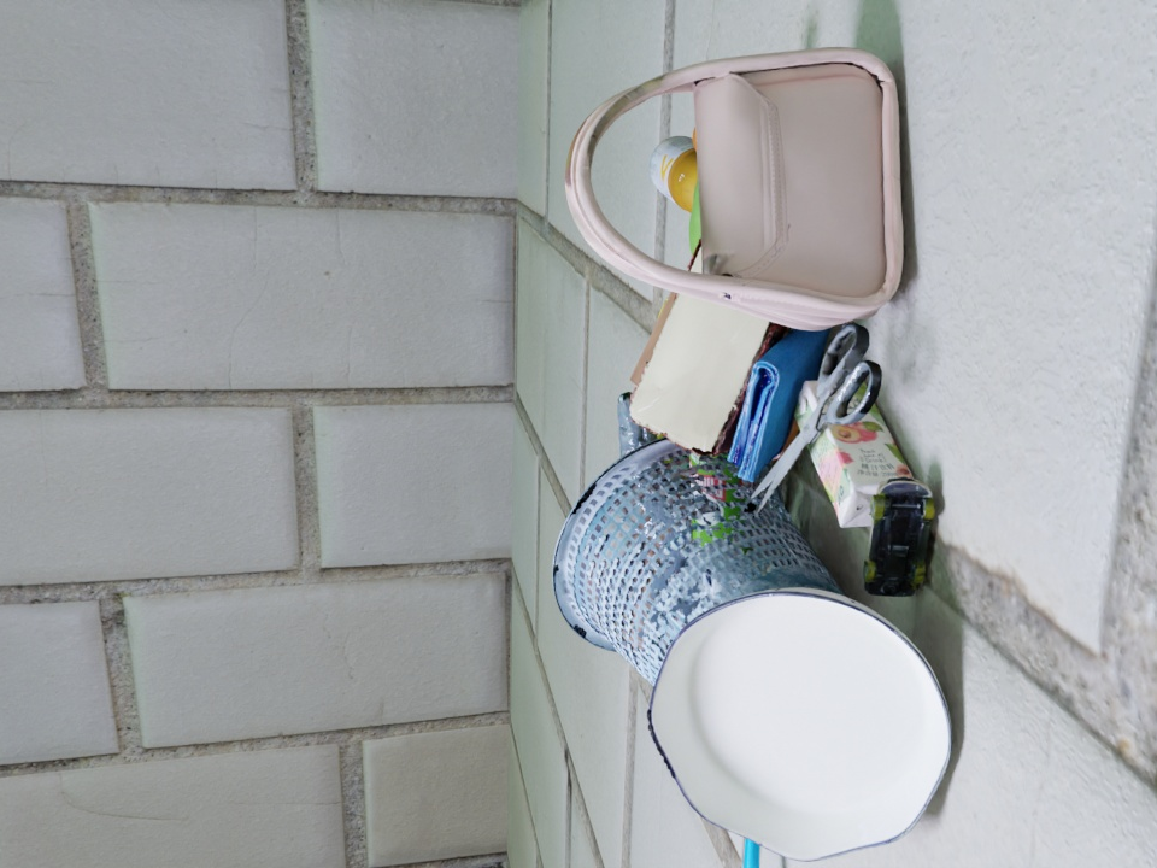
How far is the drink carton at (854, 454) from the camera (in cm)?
81.3
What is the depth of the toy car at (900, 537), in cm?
75.9
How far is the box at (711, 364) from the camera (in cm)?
87.3
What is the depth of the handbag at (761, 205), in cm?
77.5
